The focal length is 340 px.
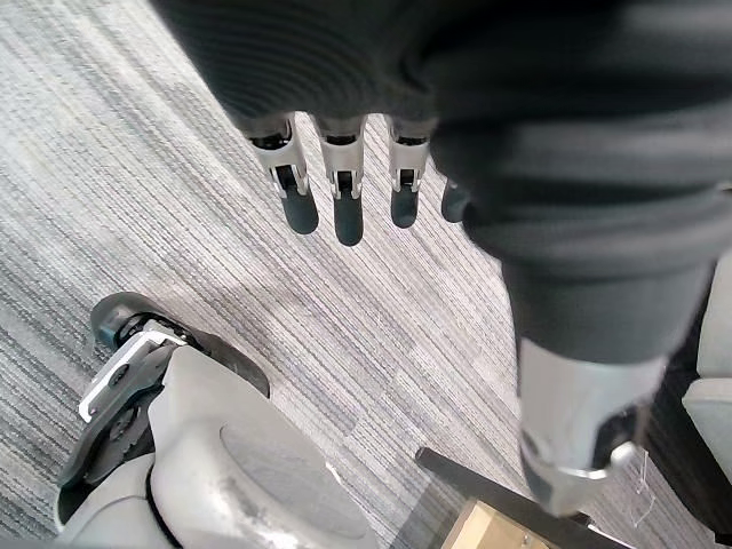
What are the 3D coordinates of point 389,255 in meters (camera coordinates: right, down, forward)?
(0.020, -0.042, 0.511)

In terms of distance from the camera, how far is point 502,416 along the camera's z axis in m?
0.552

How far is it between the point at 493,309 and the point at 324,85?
1.804 ft

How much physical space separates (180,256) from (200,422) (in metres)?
0.361

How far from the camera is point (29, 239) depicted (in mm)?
360

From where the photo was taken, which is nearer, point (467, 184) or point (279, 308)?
point (467, 184)

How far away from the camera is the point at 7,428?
33.5cm

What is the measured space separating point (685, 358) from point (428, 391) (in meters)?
0.461

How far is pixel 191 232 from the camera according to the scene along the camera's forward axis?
16.39 inches

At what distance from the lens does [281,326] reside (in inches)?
17.41

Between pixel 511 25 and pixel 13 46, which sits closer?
pixel 511 25

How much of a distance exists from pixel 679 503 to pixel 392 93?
956mm

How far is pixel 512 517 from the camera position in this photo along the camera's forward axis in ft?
1.012

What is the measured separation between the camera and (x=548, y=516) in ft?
0.937

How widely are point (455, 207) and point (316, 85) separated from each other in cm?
9.3

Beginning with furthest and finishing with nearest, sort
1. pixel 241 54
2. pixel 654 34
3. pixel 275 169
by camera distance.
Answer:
pixel 275 169 > pixel 241 54 > pixel 654 34

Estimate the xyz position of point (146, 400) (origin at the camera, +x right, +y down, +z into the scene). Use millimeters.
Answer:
(-110, 56, 165)

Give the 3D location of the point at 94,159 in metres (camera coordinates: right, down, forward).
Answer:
(-0.317, -0.140, 0.387)

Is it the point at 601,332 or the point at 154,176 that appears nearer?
the point at 601,332

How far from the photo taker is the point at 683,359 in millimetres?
594

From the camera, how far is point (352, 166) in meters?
0.145

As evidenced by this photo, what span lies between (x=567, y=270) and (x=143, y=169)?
482 mm

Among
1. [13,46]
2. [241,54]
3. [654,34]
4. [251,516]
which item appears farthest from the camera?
[13,46]
